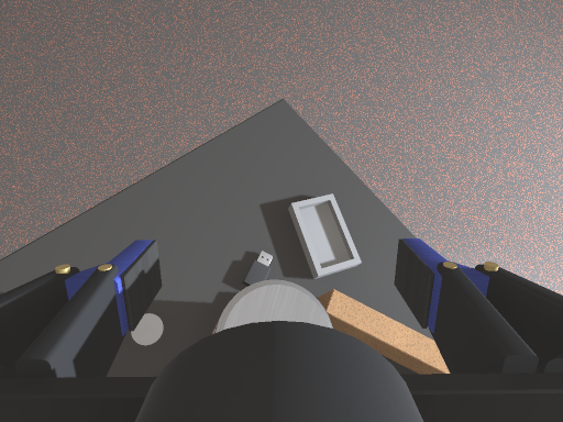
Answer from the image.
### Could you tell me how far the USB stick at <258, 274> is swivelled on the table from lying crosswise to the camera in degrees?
66

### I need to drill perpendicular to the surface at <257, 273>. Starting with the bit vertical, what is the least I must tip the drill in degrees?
0

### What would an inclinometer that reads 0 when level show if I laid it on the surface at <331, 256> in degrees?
0

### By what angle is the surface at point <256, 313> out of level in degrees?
0

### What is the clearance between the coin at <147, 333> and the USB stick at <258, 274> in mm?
75

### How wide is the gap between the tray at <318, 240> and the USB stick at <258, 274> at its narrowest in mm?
34

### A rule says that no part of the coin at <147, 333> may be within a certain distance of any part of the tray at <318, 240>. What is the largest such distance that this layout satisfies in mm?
143

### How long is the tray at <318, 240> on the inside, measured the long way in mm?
66

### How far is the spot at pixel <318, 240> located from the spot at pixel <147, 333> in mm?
177

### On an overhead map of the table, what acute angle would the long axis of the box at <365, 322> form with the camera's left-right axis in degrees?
24

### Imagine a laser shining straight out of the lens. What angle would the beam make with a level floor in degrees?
63

